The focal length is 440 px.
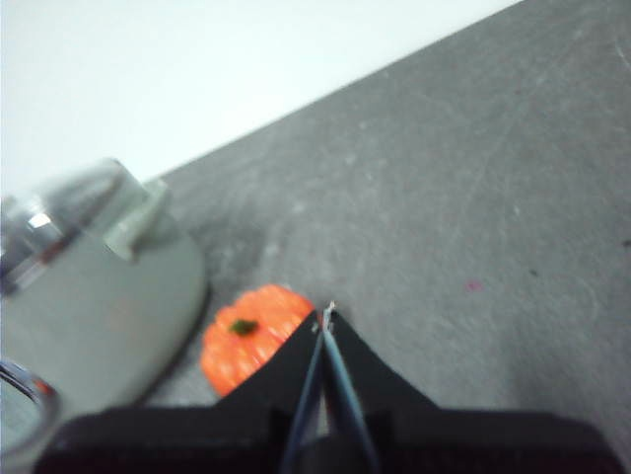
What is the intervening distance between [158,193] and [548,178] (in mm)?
294

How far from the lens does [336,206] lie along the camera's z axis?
45.2cm

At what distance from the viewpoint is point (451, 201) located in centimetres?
36.8

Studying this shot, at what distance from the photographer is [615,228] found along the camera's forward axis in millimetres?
271

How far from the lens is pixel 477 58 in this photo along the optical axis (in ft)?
1.860

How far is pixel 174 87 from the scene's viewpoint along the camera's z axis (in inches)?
30.18

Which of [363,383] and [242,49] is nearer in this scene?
[363,383]

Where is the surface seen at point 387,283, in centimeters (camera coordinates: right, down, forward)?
(4.8, 3.6, 32.8)

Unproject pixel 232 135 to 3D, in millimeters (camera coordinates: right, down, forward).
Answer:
(-167, -183, 816)

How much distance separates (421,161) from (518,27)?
292 mm

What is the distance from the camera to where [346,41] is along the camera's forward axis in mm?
709

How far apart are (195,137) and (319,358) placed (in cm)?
77.9

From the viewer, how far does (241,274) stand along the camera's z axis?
0.440m

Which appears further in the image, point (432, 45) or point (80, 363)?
point (432, 45)

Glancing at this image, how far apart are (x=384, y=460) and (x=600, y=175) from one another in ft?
1.038

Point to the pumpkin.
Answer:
[250,336]

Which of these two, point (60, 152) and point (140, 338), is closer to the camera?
point (140, 338)

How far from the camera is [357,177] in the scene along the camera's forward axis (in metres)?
0.480
